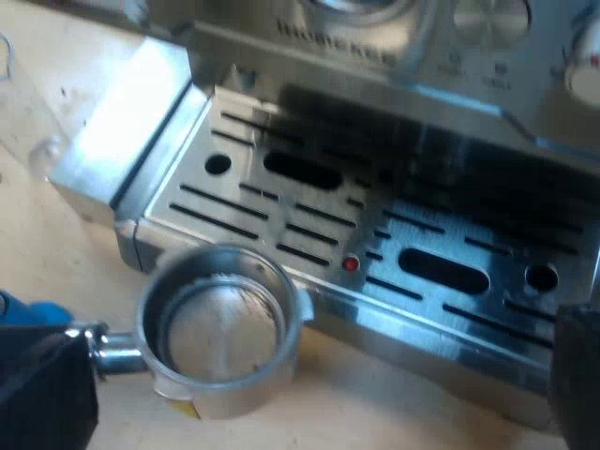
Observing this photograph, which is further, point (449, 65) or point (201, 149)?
point (201, 149)

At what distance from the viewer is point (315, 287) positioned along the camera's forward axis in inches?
14.07

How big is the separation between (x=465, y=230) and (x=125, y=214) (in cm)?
22.5

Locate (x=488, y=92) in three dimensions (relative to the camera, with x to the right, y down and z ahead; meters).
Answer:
(0.055, -0.044, 0.175)

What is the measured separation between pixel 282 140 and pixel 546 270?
0.195 m

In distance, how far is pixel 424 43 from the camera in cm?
17.0

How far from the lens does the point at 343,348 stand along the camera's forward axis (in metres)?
0.395

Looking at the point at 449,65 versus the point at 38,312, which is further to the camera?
the point at 38,312

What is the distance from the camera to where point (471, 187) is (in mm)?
382

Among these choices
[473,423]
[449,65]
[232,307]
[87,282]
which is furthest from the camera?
[87,282]

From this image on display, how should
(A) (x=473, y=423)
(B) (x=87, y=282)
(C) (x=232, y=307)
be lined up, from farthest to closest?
(B) (x=87, y=282) → (A) (x=473, y=423) → (C) (x=232, y=307)

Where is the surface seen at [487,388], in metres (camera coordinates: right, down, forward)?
(0.107, 0.092, 0.344)

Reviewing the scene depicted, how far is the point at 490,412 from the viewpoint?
14.65 inches

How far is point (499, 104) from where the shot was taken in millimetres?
178

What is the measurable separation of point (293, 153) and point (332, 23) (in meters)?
0.226

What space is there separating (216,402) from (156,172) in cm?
23.8

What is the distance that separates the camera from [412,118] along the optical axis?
199 mm

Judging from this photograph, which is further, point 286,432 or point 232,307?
point 286,432

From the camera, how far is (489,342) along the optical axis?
1.098ft

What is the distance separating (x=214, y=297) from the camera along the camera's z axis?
0.819ft

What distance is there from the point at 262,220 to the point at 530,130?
0.730ft

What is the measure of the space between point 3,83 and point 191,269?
8.82 inches

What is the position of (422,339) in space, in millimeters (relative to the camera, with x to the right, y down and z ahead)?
(68, 62, 341)
